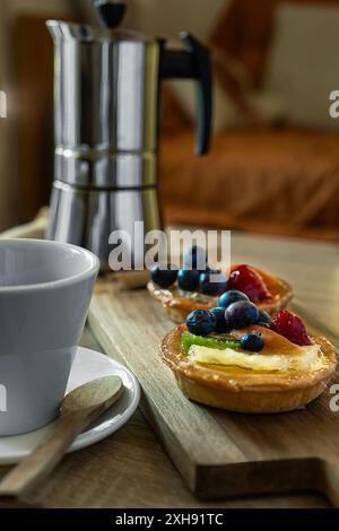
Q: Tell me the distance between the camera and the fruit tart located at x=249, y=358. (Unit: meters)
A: 0.538 m
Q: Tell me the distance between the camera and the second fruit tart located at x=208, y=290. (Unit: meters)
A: 0.647 m
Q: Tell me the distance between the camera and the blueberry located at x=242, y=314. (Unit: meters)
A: 0.561 m
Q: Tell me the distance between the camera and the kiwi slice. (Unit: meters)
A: 0.553 m
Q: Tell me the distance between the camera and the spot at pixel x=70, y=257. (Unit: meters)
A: 0.534 m
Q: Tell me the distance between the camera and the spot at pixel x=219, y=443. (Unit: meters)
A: 0.505 m
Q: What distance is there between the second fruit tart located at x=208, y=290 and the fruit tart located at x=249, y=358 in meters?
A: 0.115 m
